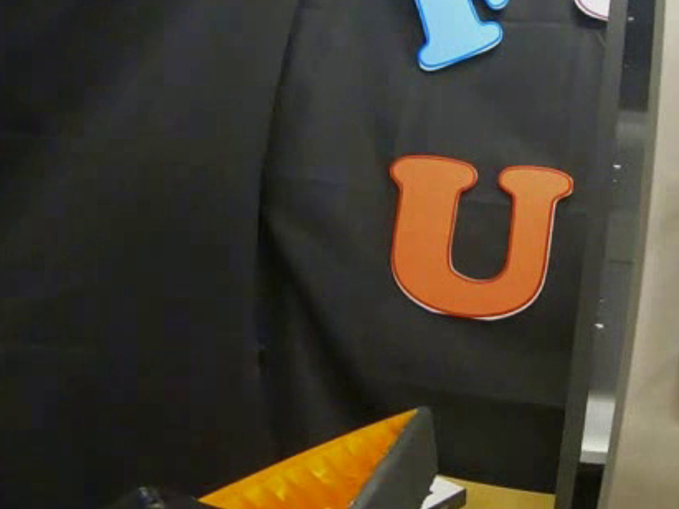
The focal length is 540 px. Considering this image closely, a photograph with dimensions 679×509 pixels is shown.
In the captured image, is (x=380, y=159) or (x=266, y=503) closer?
(x=266, y=503)

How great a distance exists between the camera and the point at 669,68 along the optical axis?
0.231 metres

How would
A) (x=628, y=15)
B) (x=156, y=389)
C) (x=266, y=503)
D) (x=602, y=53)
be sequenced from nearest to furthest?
(x=266, y=503) → (x=628, y=15) → (x=602, y=53) → (x=156, y=389)

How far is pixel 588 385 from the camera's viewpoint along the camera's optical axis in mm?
352

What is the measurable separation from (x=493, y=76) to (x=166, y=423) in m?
0.905

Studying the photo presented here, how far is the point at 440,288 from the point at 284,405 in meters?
0.440

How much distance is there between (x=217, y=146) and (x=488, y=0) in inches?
21.94

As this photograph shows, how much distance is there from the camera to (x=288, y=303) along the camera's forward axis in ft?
3.296

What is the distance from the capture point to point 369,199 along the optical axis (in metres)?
0.912

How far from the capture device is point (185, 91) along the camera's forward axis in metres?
0.823

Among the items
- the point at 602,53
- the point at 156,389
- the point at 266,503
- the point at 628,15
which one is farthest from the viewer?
the point at 156,389

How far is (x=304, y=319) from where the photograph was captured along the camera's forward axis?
992mm

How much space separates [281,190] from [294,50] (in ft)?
0.989

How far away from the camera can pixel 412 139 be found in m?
0.883

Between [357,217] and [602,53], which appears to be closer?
[602,53]

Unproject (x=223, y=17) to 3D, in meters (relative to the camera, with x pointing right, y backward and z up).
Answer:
(-0.239, -0.827, 0.432)

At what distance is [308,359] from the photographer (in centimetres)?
99.8

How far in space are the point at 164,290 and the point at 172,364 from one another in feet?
0.474

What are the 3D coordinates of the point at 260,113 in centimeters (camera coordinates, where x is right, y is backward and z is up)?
(-15.6, -91.9, 27.1)

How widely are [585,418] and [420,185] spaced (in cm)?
56.8

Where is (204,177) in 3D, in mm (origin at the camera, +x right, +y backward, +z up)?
(-239, -880, 133)

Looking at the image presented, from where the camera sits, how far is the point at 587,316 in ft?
1.146
